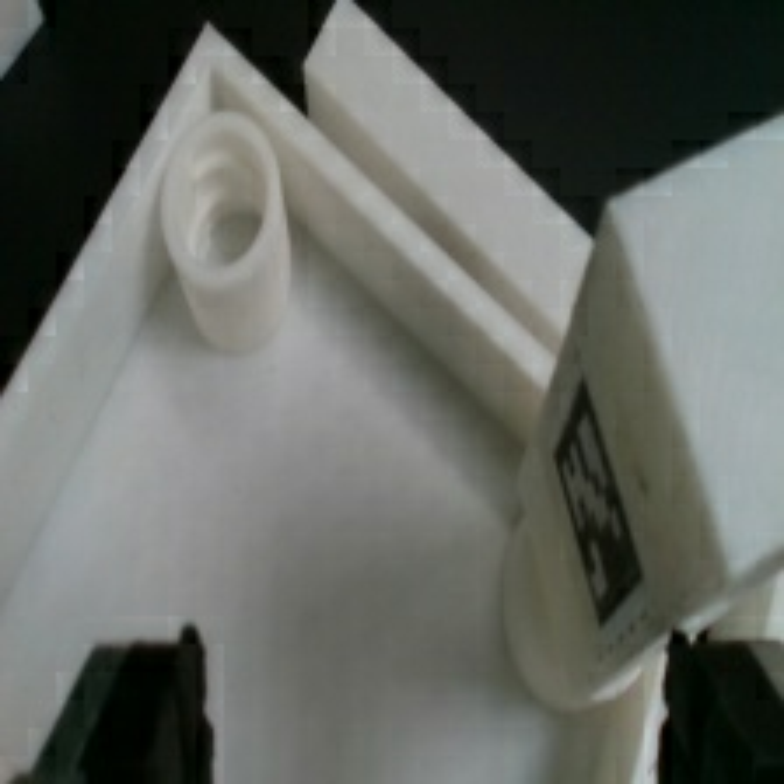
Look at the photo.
Q1. Would the round corner socket @ x=222, y=197 go between two walls 8 cm apart? Reply YES or NO.
A1. YES

